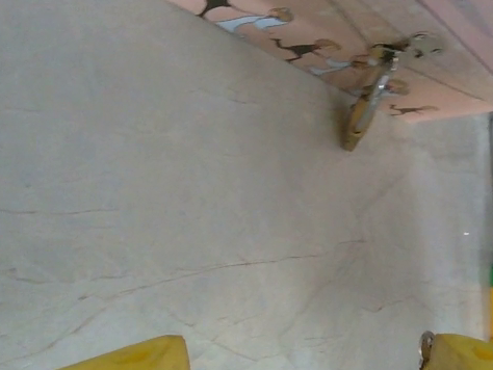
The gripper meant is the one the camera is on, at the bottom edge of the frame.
TCP correction for the tiny brass padlock located at (355, 125) = 0.028 m right / 0.011 m up.
required vertical gripper shift to the pink tin located at (467, 15), wrist frame = 0.068 m up.
the pink tin located at (467, 15) left-right relation to gripper = Right.
the tiny brass padlock located at (355, 125) forward separation from the gripper tips along the tool axis = 0.157 m.
